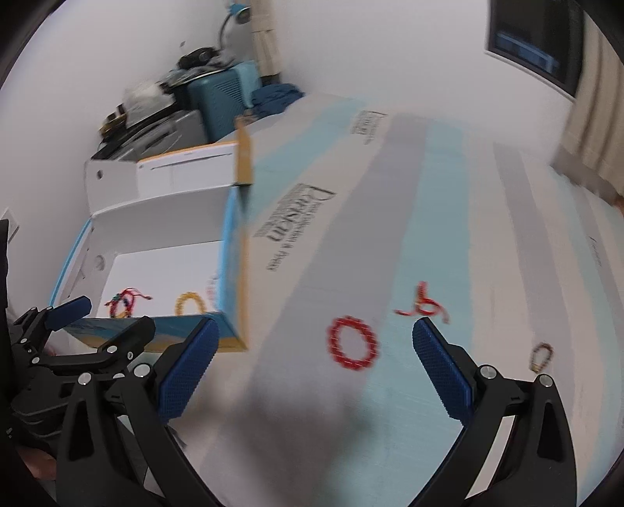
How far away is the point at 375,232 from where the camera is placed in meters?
0.46

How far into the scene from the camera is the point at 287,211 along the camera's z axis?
1.666 ft

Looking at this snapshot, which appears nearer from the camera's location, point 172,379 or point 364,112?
point 172,379

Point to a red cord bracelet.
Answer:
(423, 306)

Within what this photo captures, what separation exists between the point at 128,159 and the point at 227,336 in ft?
2.30

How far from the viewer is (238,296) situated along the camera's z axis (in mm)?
314

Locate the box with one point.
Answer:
(234, 253)

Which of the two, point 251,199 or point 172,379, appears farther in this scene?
point 251,199

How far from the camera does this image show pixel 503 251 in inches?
17.04

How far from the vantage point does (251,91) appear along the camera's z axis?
903 millimetres

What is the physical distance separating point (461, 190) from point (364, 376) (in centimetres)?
56.5

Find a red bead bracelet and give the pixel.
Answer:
(353, 343)

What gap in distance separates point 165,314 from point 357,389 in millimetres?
317

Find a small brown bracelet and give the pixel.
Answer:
(542, 357)

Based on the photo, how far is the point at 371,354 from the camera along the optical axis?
0.997 feet

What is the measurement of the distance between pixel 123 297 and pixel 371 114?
3.353 ft

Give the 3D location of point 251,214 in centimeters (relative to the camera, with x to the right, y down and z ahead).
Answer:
(-14.4, -8.5, 50.0)

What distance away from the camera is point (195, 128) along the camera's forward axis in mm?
756

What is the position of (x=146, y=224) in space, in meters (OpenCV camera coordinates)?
(-0.335, -0.057, 0.377)

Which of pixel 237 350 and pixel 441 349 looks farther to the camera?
pixel 237 350

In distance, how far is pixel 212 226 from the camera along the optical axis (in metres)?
0.42
